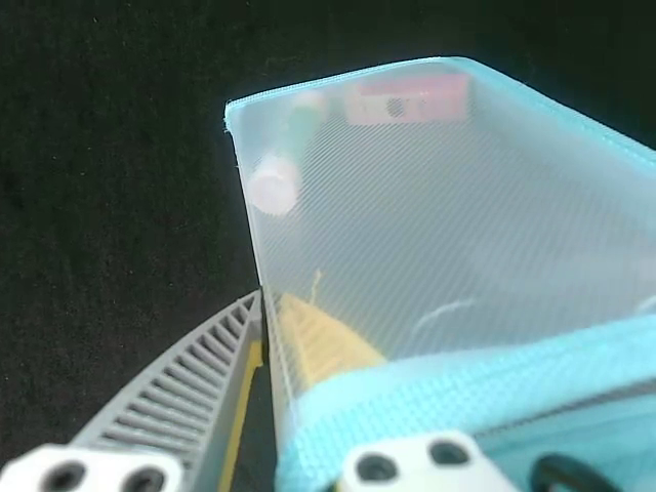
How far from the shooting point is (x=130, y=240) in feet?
0.846

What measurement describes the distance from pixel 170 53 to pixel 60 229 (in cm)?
11.6

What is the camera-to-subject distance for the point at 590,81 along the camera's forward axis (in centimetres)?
25.6

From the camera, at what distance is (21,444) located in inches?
10.86

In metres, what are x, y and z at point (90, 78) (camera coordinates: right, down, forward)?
(-0.133, -0.093, 0.261)

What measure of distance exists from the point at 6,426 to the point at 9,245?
10.9 centimetres

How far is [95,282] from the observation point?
261 millimetres

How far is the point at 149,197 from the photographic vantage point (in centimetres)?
25.5

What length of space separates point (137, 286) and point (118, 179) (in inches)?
2.36

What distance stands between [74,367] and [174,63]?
0.182 m

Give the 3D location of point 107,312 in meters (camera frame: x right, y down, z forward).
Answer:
(-0.125, 0.039, 0.263)

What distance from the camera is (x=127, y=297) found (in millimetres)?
262

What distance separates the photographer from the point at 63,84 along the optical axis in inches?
10.29

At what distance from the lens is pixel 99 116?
257 mm
